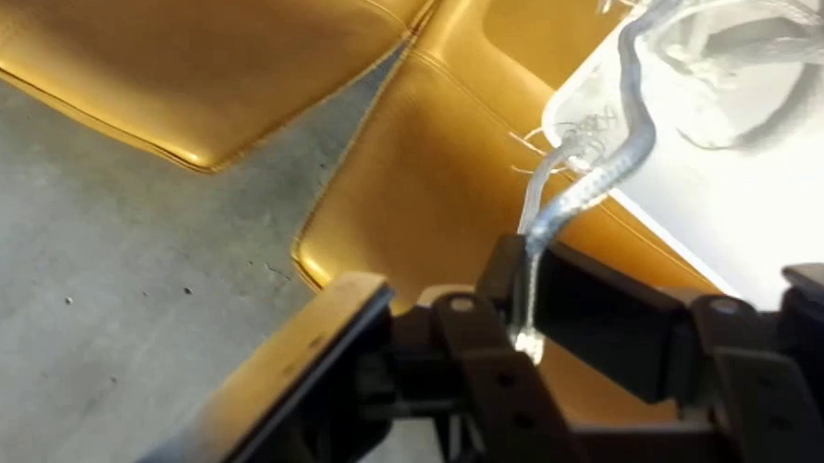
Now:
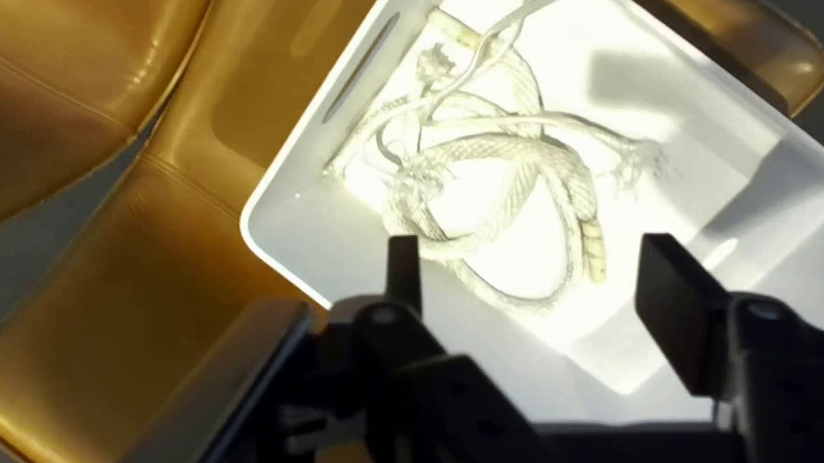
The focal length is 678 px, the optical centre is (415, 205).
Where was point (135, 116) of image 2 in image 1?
[410, 11]
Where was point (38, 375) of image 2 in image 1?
[359, 248]
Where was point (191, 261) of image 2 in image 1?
[459, 156]
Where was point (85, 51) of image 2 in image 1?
out of view
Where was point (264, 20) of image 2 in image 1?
out of view
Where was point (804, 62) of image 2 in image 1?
out of view
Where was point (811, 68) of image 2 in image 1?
out of view
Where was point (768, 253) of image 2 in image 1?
out of view
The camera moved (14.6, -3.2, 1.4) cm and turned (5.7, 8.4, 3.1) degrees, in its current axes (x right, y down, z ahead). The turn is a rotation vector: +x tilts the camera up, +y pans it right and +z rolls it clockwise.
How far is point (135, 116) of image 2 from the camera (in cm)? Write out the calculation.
Match in image 1: (410, 11)
Lens distortion: small
With the camera's turn undone = (410, 11) rotated by (-5.7, -8.4, -3.1) degrees = (302, 83)
Disparity in x = 302 - 135 = 167 px
Pixels from centre = 302 - 415 = -113 px
Depth = (focal length · move right - pixels from centre · move ahead) / disparity = (678 · 14.6 - (-113) · 1.4) / 167 = (9898.8 - (-158.2)) / 167 = 10057 / 167 = 60.2 cm
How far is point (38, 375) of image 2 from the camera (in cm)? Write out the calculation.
Match in image 1: (359, 248)
Lens distortion: small
With the camera's turn undone = (359, 248) rotated by (-5.7, -8.4, -3.1) degrees = (260, 324)
Disparity in x = 260 - 38 = 222 px
Pixels from centre = 260 - 415 = -155 px
Depth = (focal length · move right - pixels from centre · move ahead) / disparity = (678 · 14.6 - (-155) · 1.4) / 222 = (9898.8 - (-217)) / 222 = 10115.8 / 222 = 45.6 cm
